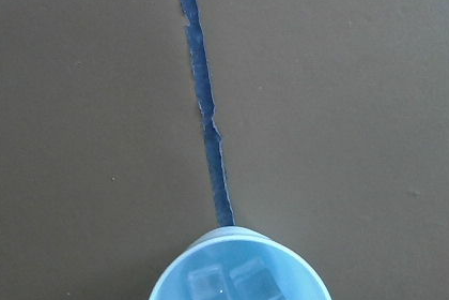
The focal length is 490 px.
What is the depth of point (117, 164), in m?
0.286
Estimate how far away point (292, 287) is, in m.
0.253
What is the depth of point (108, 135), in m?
0.287
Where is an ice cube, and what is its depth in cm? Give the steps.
Pixel: (256, 285)
Edges: (239, 296), (273, 277)
Span in the image = √((273 - 239)² + (296 - 277)²) = 39 px
Real span ≈ 2.1 cm
Depth = focal length × real span / span in the image = 490 × 2.1 / 39 = 26.4 cm
